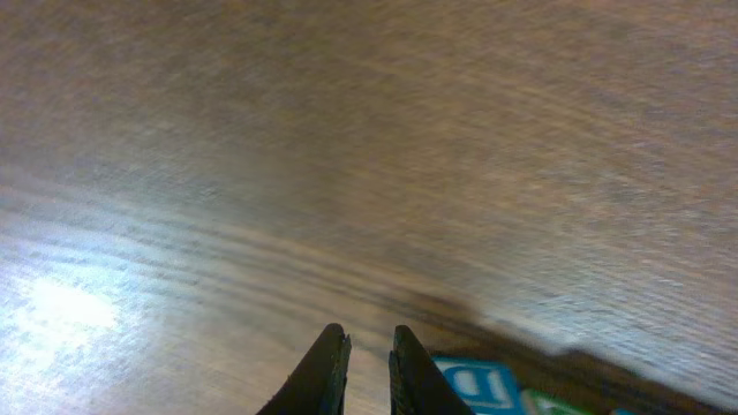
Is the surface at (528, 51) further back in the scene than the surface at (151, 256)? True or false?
False
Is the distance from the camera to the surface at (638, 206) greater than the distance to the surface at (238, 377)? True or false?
False
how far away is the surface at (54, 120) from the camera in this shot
Around 143mm
